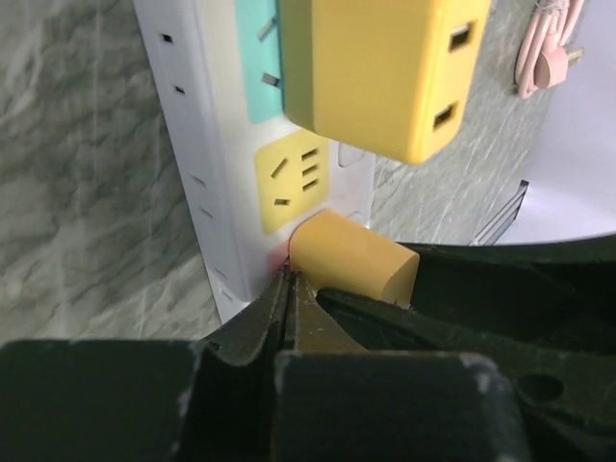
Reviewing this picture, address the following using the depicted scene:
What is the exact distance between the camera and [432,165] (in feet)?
0.952

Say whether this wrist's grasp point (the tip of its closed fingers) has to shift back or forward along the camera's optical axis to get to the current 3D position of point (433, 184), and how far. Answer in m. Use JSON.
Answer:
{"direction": "forward", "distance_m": 0.158}

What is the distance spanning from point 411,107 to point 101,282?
0.374ft

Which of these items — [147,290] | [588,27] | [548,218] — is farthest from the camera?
[548,218]

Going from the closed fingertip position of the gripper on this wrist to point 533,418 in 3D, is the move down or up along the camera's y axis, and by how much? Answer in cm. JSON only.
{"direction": "down", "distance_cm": 2.0}

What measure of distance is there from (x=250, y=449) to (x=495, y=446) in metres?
0.049

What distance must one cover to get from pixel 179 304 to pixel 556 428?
0.136m

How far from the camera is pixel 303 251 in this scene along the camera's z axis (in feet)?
0.466

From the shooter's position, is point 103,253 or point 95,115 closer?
point 95,115

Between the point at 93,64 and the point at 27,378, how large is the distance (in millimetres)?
94

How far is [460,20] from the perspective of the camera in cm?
7.6

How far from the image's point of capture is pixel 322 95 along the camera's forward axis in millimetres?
96

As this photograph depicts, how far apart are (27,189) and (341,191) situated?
0.345 feet

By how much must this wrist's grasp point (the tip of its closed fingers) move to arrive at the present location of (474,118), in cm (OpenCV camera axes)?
(14.4, -11.2, 15.9)

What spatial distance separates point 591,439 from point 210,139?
4.26 inches

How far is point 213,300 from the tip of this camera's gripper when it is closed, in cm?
4.8

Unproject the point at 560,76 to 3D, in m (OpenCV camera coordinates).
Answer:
(0.220, -0.136, 0.323)

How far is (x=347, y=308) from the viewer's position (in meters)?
0.126

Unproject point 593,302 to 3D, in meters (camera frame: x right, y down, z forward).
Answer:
(0.086, 0.021, 0.111)

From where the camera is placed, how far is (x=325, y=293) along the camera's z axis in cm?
13.5

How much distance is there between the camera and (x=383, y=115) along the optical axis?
8.8 cm

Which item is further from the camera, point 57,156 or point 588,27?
point 588,27

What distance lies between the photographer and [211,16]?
86mm

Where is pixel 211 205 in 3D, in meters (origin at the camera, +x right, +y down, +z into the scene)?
(-0.031, -0.009, 0.123)

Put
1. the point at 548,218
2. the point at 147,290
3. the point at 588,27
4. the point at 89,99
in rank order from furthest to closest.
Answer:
the point at 548,218, the point at 588,27, the point at 147,290, the point at 89,99

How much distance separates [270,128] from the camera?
112 millimetres

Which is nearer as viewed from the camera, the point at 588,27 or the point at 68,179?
the point at 68,179
